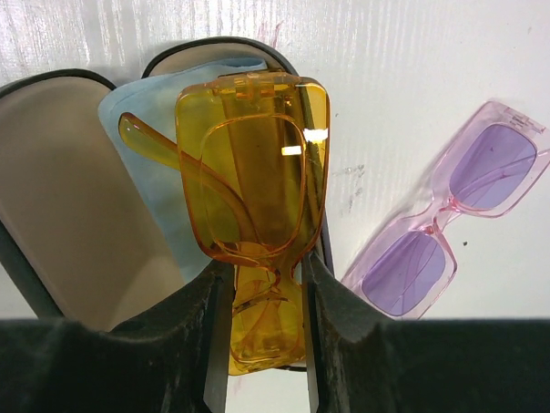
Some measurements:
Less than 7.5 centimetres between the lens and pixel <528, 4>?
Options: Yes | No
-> No
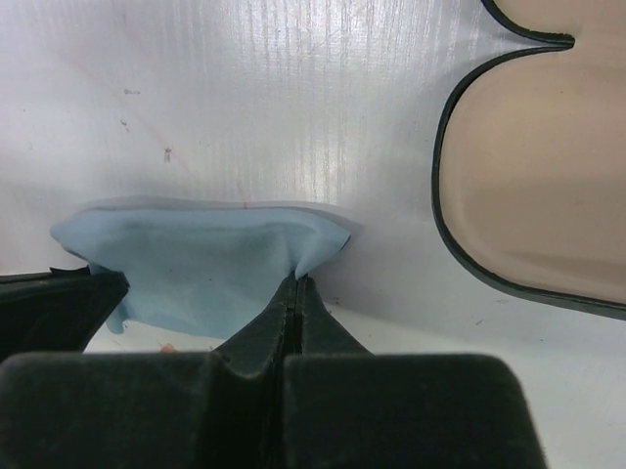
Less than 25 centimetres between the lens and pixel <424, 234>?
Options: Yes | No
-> Yes
